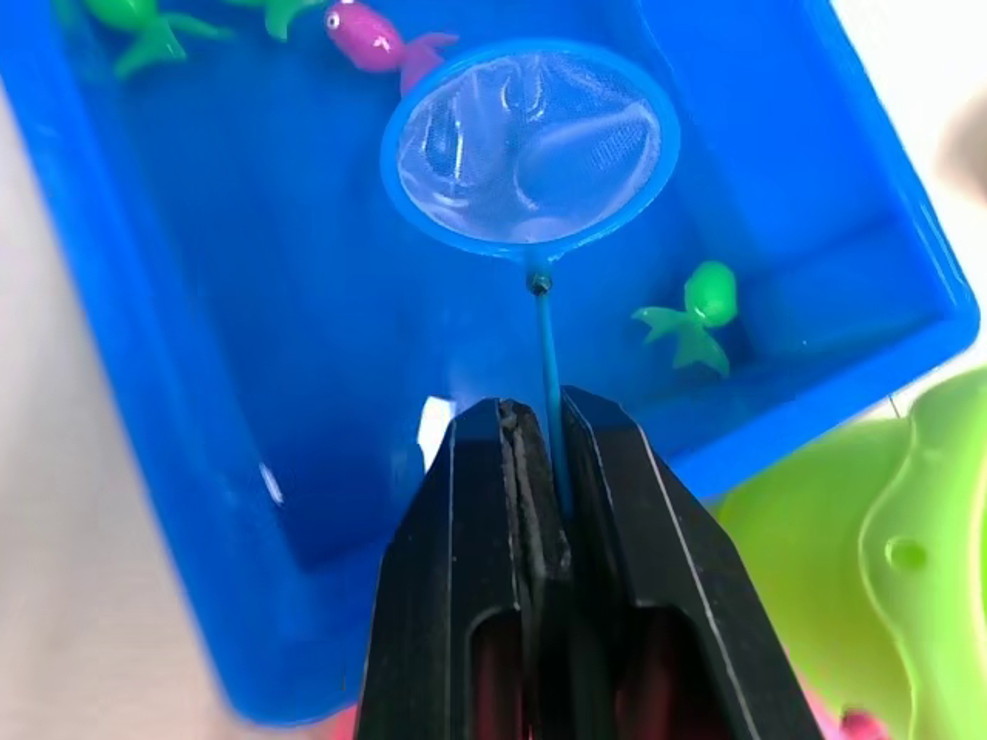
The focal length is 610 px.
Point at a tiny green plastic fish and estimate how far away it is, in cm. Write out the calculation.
Location: (711, 289)
Edges: (640, 308), (731, 320)
Apparent size = sqrt((731 - 640)^2 + (320 - 308)^2) = 92 px
Real size: about 2.9 cm
Distance from the camera = focal length * real size / apparent size = 610 * 2.9 / 92 = 19.2 cm
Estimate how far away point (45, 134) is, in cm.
10.6
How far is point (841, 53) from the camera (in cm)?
16.2
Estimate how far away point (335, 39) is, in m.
0.177
